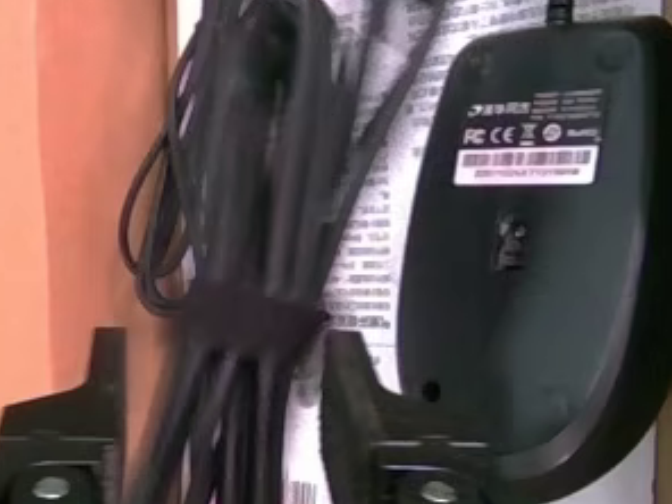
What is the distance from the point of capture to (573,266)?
0.208 metres

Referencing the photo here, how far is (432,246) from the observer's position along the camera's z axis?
0.749ft

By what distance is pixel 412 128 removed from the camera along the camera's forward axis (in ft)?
0.825

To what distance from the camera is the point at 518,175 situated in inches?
8.55

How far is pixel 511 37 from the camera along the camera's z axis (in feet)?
0.735

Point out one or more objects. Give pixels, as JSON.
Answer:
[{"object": "data cable", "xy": [237, 198]}, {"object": "black mouse", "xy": [546, 244]}]

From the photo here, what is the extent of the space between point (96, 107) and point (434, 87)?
102 millimetres

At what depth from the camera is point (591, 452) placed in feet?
0.682

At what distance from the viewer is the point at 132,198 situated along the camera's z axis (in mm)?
290

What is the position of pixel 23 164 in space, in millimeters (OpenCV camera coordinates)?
(-92, -26, 283)

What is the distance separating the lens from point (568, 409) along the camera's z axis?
206mm

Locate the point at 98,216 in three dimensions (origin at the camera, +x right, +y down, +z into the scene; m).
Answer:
(-0.071, -0.011, 0.289)

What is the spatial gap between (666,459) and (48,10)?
0.198 m

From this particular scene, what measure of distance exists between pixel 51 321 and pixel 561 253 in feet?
0.484

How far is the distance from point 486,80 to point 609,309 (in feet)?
0.187
